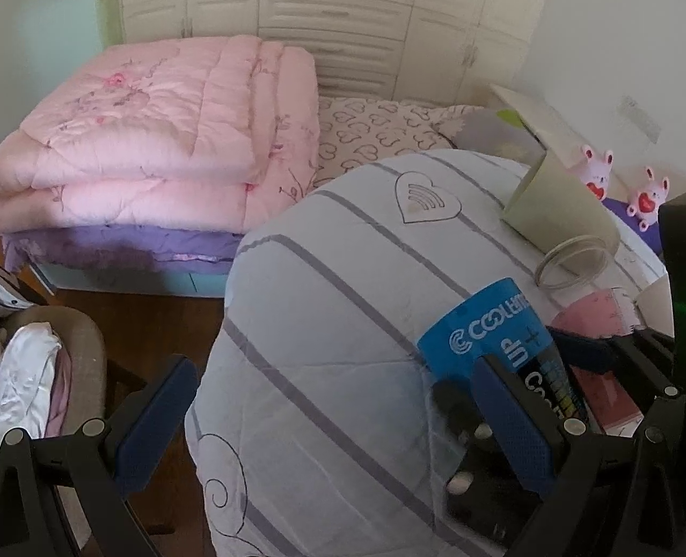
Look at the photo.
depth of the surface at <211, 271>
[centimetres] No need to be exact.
76 centimetres
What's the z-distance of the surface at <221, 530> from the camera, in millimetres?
120 millimetres
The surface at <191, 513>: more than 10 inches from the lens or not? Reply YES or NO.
YES
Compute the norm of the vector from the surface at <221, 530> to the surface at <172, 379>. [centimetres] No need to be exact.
10 centimetres
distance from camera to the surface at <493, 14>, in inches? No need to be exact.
49 inches
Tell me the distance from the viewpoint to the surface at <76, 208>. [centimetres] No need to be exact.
54 centimetres
